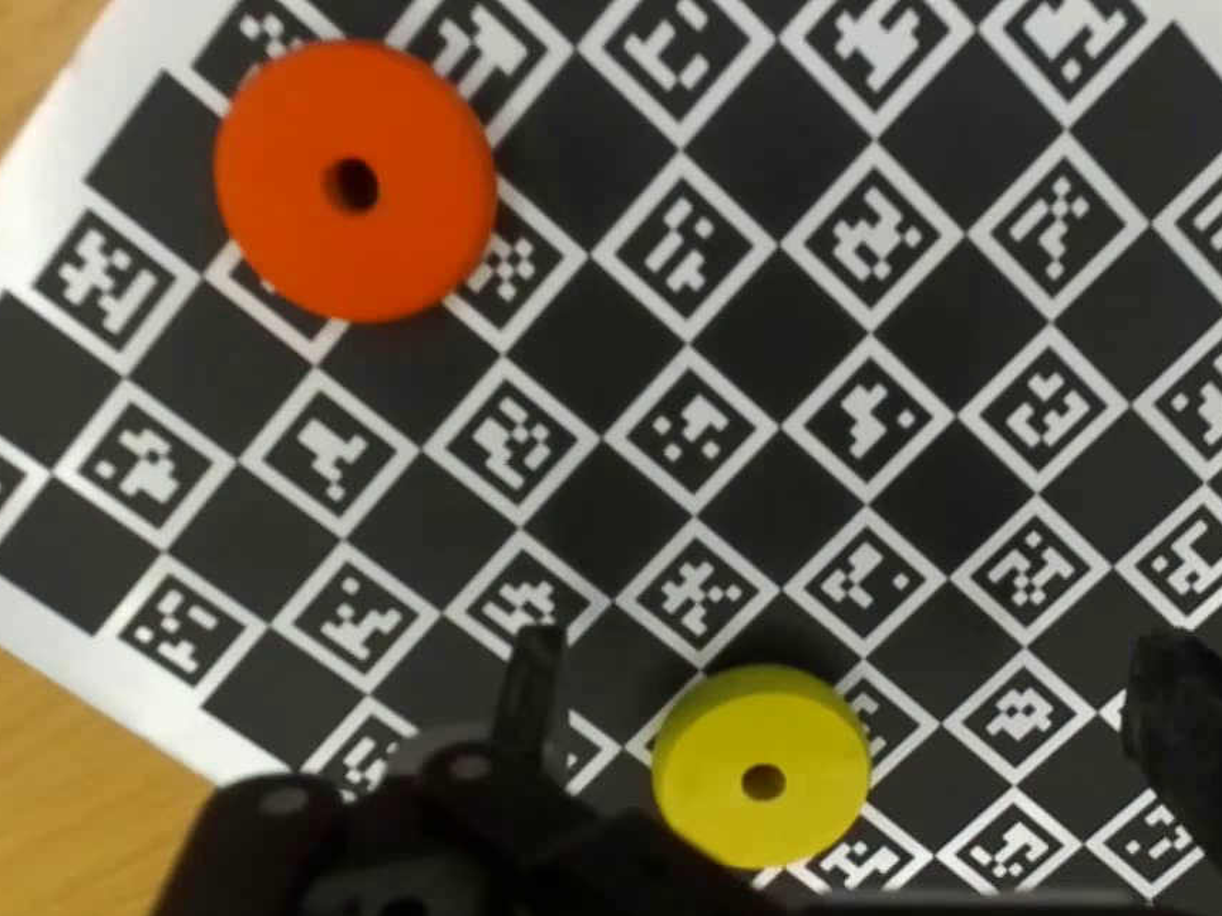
Moving the checkered board @ (969, 357) over to the orange disc @ (356, 179) requires a horizontal shift in the frame to the left.
The orange disc @ (356, 179) lies, in relation to the yellow disc @ (760, 765), on the left side of it in the image.
Vertical direction of the yellow disc @ (760, 765) from the orange disc @ (356, 179) in the frame: down
Toward the orange disc @ (356, 179), the checkered board @ (969, 357) must move in the image in this vertical direction: up.
